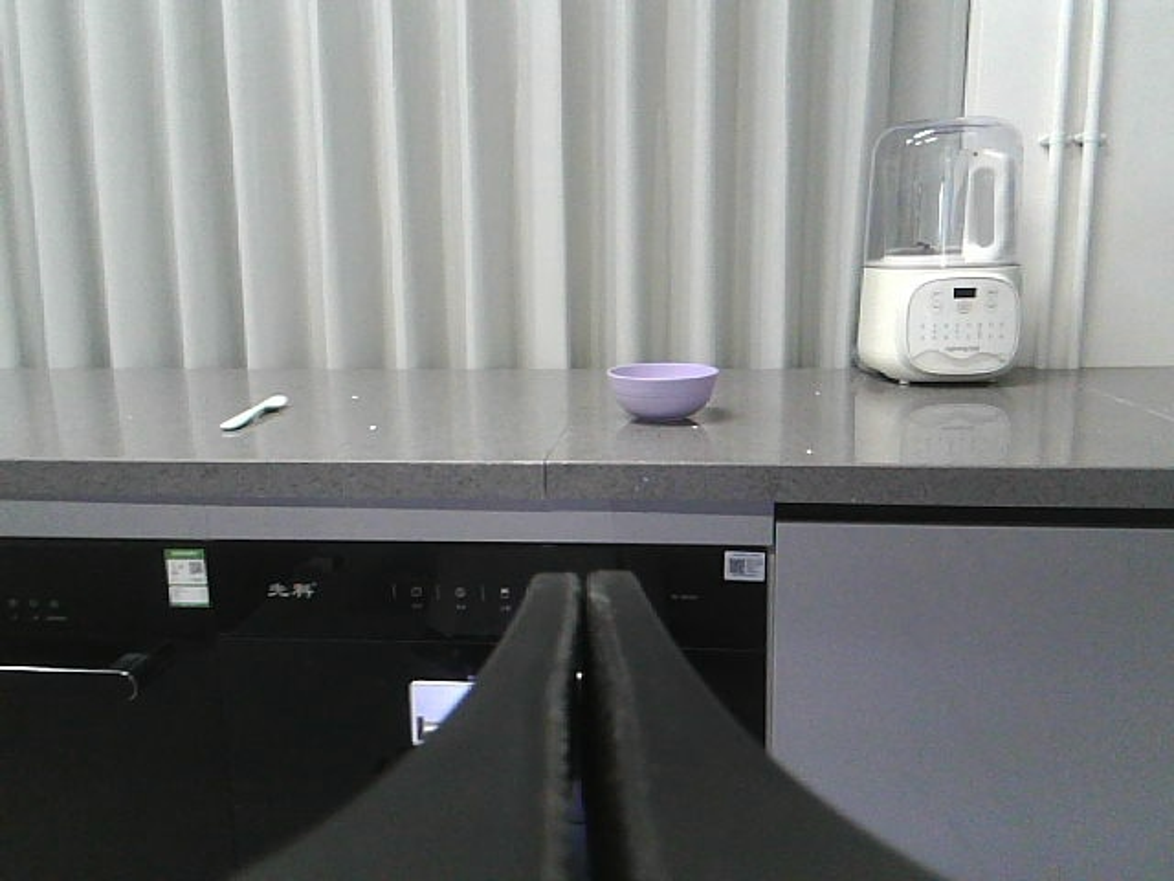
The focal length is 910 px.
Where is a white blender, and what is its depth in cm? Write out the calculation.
Pixel: (940, 250)
Edge pixels: (936, 382), (947, 121)
Size in pixels = √((947 − 936)² + (382 − 121)²) = 261 px
Real size ≈ 35.8 cm
Depth = focal length × real size / size in pixels = 910 × 35.8 / 261 = 124.8 cm
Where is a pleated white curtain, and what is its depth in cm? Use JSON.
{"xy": [461, 184], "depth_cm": 148.9}
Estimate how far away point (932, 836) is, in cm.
94.1
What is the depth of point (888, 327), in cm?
128.0
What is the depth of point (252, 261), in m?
1.554
